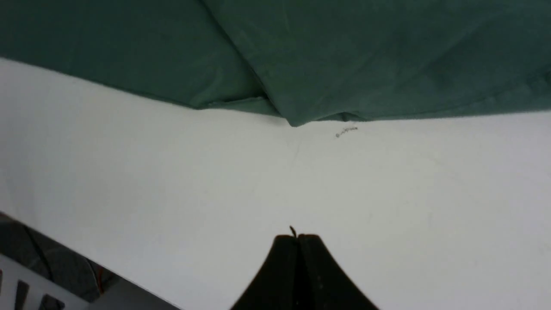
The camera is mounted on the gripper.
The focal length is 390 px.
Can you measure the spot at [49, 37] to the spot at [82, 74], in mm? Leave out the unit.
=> 56
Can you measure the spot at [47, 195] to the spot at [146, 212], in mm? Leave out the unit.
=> 112
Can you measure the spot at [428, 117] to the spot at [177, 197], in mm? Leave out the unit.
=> 211
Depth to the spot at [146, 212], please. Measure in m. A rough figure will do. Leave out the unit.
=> 0.34
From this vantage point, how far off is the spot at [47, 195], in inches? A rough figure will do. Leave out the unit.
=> 15
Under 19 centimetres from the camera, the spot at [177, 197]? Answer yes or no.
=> No.
